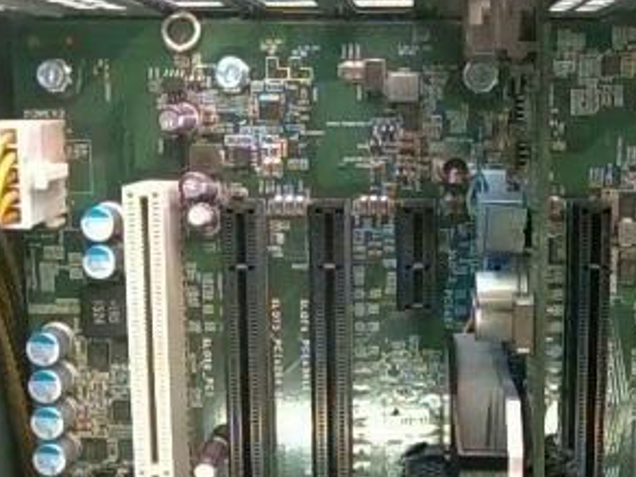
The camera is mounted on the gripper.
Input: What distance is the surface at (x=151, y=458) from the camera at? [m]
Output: Close to 0.210 meters.
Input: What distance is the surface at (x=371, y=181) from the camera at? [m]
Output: Close to 0.205 meters.
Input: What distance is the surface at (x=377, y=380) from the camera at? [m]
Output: Close to 0.212 meters.
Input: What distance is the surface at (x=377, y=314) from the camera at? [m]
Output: Close to 0.210 meters.
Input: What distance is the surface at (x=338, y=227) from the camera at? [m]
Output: Close to 0.204 meters.
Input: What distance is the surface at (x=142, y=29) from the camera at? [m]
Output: Close to 0.205 meters.
